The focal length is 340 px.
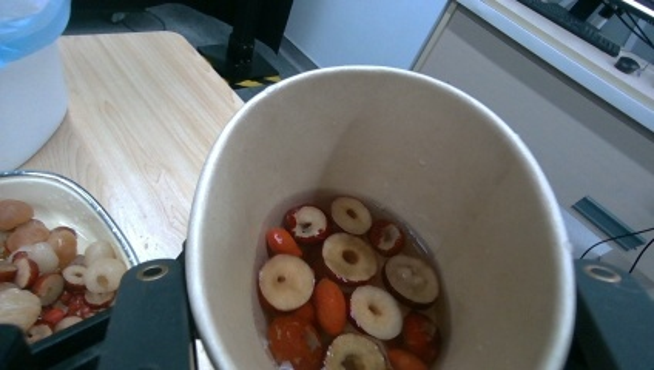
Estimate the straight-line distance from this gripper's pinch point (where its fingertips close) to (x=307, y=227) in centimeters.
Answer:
2.1

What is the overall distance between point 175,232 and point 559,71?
122.3cm

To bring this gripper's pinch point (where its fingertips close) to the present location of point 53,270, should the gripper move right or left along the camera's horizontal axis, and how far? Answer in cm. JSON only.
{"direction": "left", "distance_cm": 16.8}

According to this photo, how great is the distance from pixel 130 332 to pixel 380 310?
0.07 m

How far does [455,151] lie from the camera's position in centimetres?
9.4

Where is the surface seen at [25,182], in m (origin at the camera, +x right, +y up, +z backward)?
(-0.194, 0.001, -0.215)

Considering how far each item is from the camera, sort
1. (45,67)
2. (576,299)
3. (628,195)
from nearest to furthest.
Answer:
(576,299), (45,67), (628,195)

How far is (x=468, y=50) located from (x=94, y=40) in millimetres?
1187

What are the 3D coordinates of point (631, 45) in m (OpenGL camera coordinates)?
(1.347, 0.615, -1.470)

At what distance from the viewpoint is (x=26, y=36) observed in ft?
0.86

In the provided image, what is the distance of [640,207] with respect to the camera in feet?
3.40

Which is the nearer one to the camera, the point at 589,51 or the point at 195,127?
the point at 195,127

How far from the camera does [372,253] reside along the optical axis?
0.402 ft

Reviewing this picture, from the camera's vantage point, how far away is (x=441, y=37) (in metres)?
1.30

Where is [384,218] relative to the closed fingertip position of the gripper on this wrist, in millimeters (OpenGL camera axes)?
(16, -7, -27)

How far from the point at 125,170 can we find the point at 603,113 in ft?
4.18

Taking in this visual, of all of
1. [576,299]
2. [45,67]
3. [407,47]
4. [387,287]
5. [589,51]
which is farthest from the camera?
[407,47]

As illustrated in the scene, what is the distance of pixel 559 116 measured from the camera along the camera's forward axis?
43.54 inches

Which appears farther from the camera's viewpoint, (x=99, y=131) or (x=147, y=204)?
(x=99, y=131)

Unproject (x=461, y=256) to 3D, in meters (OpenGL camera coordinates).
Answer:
(0.041, -0.022, -0.101)

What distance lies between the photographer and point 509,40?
3.742 ft

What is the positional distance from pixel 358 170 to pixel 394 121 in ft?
0.10

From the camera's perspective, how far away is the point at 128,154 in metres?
0.41

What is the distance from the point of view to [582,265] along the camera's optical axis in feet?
0.22

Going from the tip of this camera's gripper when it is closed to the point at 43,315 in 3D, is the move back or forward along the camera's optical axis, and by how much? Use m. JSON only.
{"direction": "forward", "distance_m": 0.066}

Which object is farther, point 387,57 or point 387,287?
point 387,57

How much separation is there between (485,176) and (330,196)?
66 millimetres
